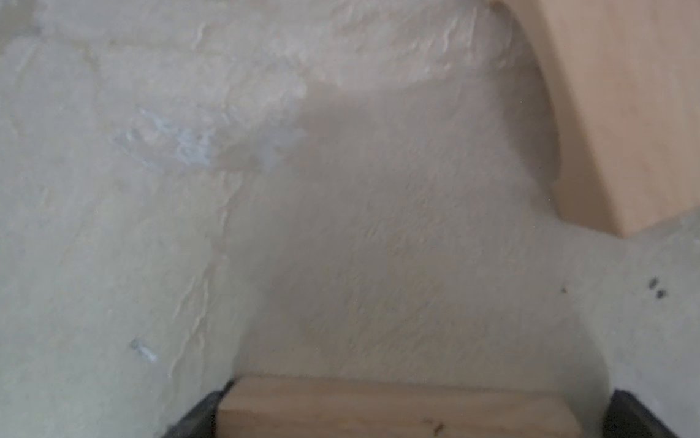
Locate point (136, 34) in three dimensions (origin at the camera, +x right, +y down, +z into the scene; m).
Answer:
(-0.049, -0.041, 0.105)

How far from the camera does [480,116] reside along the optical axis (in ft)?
0.303

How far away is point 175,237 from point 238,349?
2.9 cm

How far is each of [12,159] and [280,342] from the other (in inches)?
2.96

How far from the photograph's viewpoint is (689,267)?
87mm

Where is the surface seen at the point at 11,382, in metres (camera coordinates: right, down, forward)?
(-0.079, 0.036, 0.118)

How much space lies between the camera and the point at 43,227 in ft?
0.370

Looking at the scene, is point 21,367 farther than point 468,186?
Yes

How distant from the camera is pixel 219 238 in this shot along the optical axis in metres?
0.106

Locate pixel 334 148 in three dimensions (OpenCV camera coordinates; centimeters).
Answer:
(-0.3, -1.6, 9.9)

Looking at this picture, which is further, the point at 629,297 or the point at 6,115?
the point at 6,115

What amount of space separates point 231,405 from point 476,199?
0.221 ft

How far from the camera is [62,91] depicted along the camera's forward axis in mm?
109

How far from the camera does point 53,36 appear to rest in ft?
0.356

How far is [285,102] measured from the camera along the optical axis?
100 millimetres

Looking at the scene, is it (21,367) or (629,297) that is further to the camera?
(21,367)

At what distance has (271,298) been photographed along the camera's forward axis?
10.5 centimetres

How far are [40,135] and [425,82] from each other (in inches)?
3.61

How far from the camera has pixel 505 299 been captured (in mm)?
95

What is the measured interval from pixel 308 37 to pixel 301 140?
23mm

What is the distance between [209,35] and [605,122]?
0.089 meters
